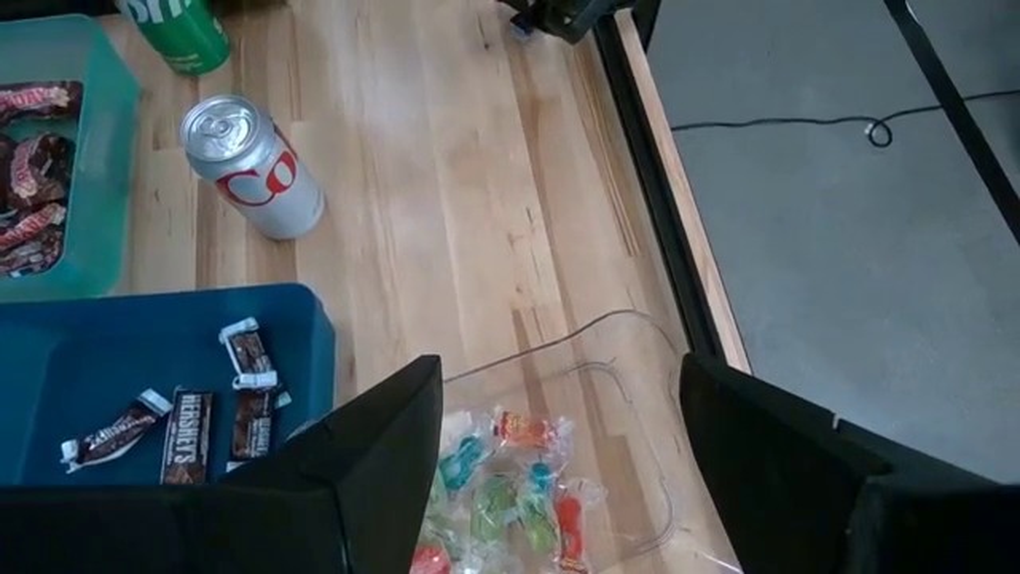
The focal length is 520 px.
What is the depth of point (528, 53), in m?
0.53
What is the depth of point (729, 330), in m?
0.43
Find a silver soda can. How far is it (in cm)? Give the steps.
Position in the image: (252, 168)
Opposite edges: (195, 106), (314, 225)
Size in the image = sqrt((314 - 195)**2 + (225 - 106)**2) = 168 px
Actual size ~ 12.6 cm
Depth = focal length * actual size / size in the image = 520 * 12.6 / 168 = 39.0 cm
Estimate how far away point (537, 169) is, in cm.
48.8
